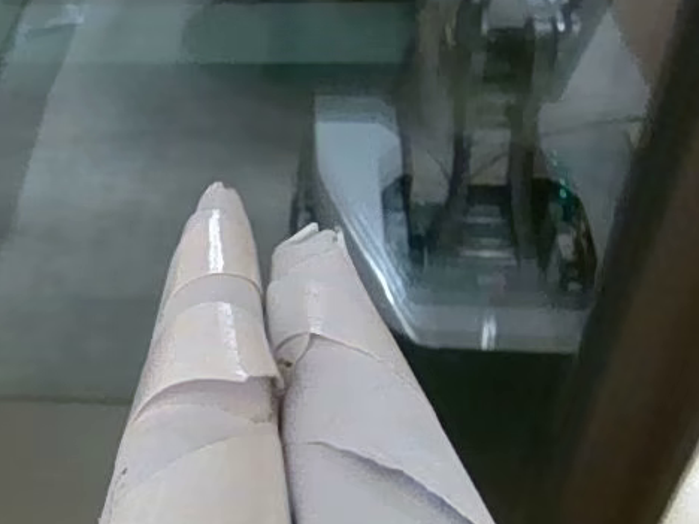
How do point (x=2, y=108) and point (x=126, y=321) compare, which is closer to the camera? Point (x=2, y=108) is closest.
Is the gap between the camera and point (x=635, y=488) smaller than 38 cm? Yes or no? No
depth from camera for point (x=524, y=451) 89.0 cm, roughly.
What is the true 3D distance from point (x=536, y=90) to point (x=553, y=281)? Somewhere around 16.7 cm.
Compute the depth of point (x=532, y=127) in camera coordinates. I'd say 69.5 cm.
